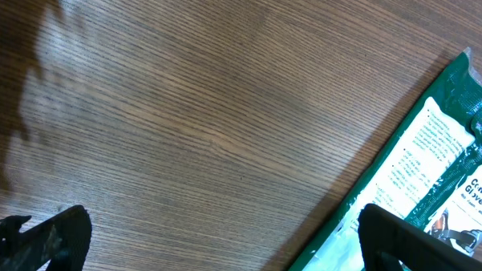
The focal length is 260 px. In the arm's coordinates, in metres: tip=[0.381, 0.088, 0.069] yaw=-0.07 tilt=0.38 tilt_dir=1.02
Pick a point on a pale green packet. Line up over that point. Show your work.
Pale green packet: at (431, 145)
Where the gripper would land: (202, 162)
Offset right in the image ≈ 0.178 m
Offset up in the image ≈ 0.007 m
Image right, in the arm's axes = (cos(yaw), sin(yaw)) = (cos(-0.07), sin(-0.07)) = (0.998, -0.070)
Image up, in the arm's axes = (-sin(yaw), cos(yaw)) = (0.070, 0.998)
Move = offset right · image right + offset up · image up = 0.178 · (0.998, -0.070) + 0.007 · (0.070, 0.998) = (0.178, -0.005) m
Goal = tip + move = (0.381, 0.088) + (0.178, -0.005) = (0.559, 0.083) m
Distance to move = √(0.178² + (-0.005)²) = 0.178 m
Lined up before moving (within 0.02 m)? 0.178 ≥ 0.02, so no
